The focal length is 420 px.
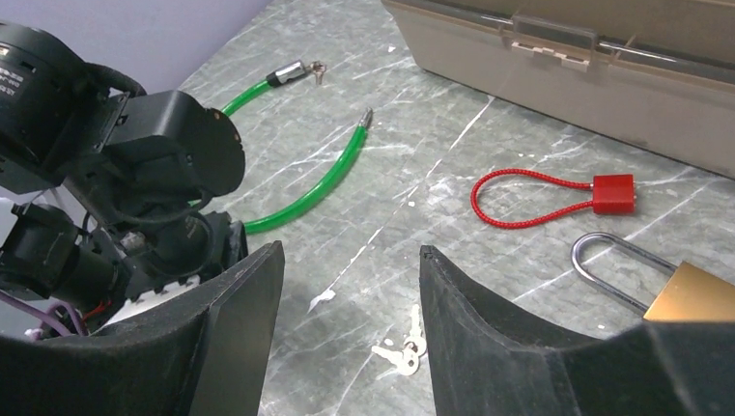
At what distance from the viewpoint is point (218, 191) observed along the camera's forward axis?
0.26m

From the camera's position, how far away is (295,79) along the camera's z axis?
62.0 cm

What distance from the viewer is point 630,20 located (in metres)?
0.31

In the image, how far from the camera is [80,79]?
0.25 m

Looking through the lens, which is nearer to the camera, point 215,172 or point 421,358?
point 215,172

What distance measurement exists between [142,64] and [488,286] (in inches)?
26.10

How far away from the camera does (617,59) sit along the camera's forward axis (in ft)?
1.03

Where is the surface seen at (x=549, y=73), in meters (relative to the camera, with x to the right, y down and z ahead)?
(0.163, -0.121, 0.373)

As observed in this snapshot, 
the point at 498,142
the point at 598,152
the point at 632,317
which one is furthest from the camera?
the point at 498,142

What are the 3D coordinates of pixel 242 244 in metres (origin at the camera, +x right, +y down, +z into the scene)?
(-0.115, 0.034, 0.385)

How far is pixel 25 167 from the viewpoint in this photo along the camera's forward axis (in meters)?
0.23

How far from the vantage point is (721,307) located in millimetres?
296

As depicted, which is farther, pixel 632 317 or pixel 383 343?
pixel 383 343

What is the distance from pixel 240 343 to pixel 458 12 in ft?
1.27

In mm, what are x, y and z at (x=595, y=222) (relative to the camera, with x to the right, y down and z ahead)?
(200, 13, 368)

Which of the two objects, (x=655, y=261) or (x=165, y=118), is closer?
(x=165, y=118)

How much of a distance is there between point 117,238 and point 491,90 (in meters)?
0.39

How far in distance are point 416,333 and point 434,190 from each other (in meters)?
0.15

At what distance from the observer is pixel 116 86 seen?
272mm

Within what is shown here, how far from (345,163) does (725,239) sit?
1.166 feet

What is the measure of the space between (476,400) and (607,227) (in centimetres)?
34.6

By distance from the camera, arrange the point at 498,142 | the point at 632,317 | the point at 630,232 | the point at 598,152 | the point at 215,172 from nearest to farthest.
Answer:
the point at 215,172 < the point at 632,317 < the point at 630,232 < the point at 598,152 < the point at 498,142

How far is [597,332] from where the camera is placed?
12.83 inches
